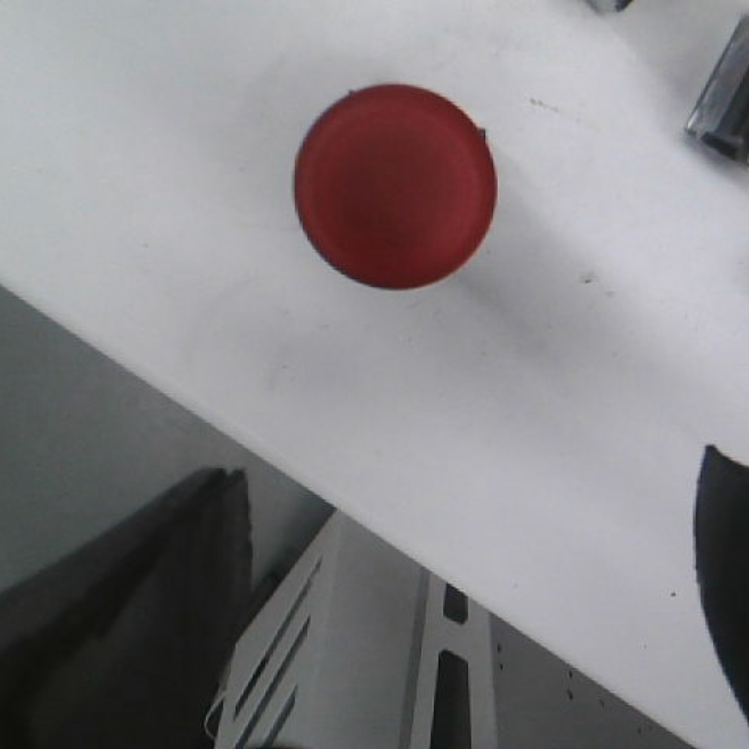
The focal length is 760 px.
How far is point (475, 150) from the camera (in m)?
0.142
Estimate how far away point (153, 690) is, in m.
0.083
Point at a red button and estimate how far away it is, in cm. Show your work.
Position in the image: (395, 188)
Edges: (395, 85), (395, 287)
Size in the image = 287 - 85 = 202 px
Physical size ~ 3.7 cm
Distance = focal length * physical size / size in the image = 760 * 3.7 / 202 = 13.9 cm
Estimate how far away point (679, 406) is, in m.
0.239
